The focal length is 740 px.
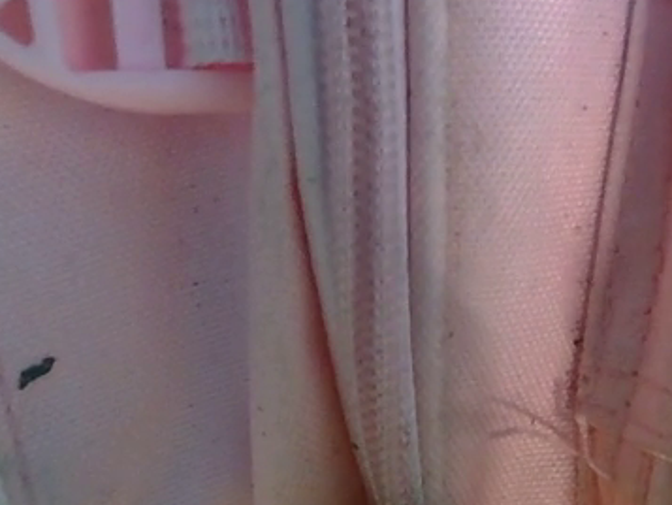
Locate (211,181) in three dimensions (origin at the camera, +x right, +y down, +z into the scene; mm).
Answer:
(-14, -8, 89)

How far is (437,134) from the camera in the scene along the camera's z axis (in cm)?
7.6

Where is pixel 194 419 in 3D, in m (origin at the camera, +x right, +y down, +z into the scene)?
(-0.018, 0.021, 0.093)

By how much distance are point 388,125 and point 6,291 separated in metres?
0.047

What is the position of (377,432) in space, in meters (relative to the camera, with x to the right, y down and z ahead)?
(0.005, 0.020, 0.080)

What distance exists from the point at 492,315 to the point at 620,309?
0.021 metres

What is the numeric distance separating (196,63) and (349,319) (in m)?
0.032

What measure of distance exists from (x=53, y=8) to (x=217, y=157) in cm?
2.2

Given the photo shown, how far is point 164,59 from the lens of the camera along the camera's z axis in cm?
8.2

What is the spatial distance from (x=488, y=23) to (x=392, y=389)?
0.130 ft

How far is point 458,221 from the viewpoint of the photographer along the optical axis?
3.12 inches

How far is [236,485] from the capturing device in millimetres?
94

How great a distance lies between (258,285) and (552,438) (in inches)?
1.69

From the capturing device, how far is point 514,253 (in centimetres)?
8.3

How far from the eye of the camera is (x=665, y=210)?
0.289 feet

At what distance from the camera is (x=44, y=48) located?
0.263ft

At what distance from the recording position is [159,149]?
0.288 feet

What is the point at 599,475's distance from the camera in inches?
3.68
